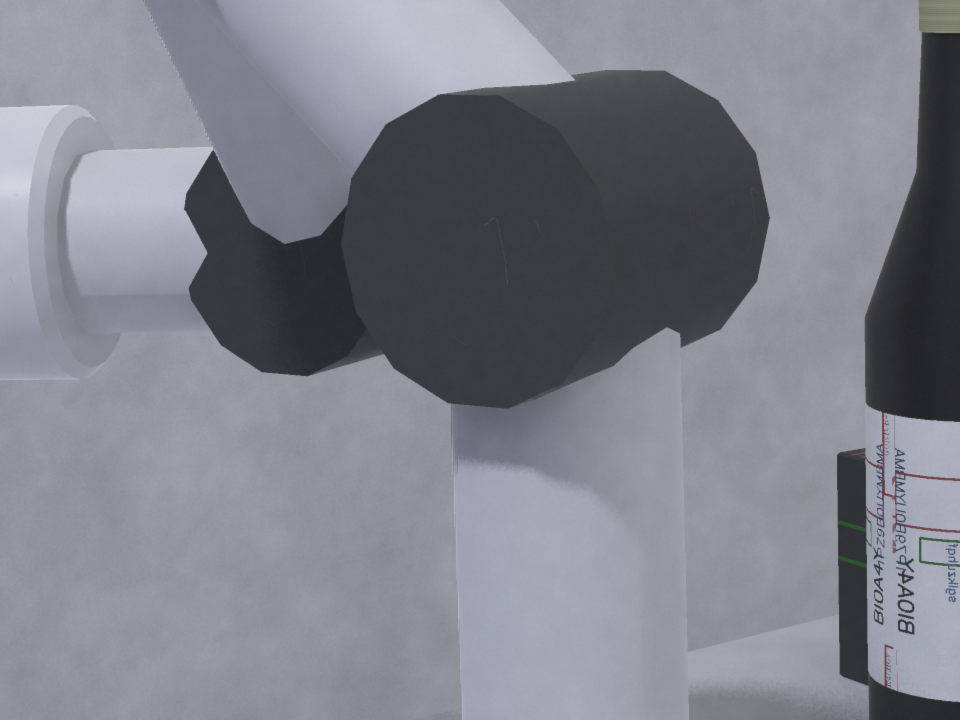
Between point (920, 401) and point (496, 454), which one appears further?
point (920, 401)

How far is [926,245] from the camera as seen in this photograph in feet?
2.257

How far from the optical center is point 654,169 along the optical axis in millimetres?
502

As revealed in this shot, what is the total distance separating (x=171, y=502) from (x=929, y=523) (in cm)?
48.6

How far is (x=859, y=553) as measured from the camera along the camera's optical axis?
0.842 meters

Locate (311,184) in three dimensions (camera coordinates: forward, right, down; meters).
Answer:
(0.611, -0.039, -0.041)

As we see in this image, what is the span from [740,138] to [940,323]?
16.4 centimetres

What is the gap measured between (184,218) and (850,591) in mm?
300

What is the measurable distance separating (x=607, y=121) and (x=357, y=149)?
0.176ft

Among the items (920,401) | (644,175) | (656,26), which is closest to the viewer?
(644,175)

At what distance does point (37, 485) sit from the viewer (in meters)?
1.073

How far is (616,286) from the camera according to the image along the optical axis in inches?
19.17

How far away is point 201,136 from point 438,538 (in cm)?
22.0

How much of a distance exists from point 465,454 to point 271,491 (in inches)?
24.51

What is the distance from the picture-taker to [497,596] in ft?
1.708

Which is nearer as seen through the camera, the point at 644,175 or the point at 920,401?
the point at 644,175

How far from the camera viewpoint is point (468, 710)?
534 millimetres

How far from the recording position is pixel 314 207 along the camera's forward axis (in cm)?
61.7

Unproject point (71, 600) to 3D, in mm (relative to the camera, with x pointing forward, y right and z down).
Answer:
(1088, -168, 99)

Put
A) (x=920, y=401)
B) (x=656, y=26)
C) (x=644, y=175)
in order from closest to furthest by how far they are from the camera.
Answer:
(x=644, y=175) < (x=920, y=401) < (x=656, y=26)

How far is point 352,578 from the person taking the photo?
1168 mm

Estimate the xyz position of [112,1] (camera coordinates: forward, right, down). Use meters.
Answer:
(1.067, -0.148, -0.145)

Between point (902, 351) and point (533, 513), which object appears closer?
point (533, 513)
